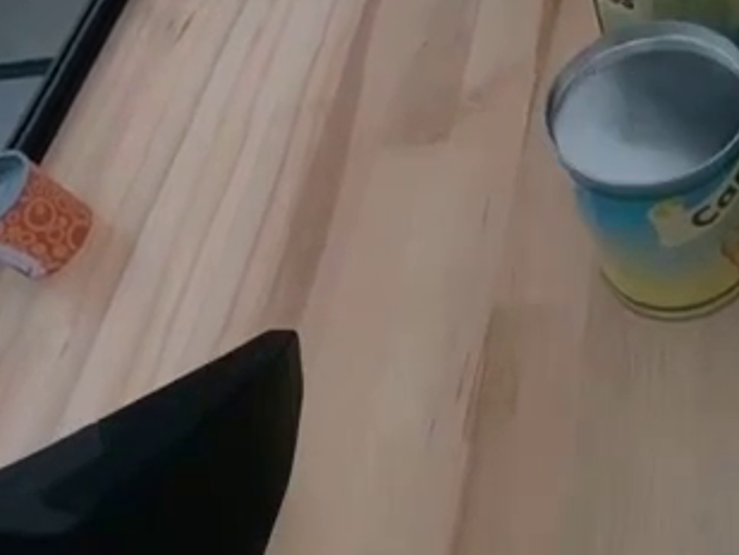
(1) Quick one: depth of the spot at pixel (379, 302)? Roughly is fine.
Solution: 43 cm
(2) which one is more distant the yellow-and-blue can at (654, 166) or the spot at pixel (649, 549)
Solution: The spot at pixel (649, 549)
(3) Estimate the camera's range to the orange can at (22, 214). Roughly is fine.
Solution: 54 cm
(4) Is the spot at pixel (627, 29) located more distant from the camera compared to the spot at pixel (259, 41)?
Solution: No
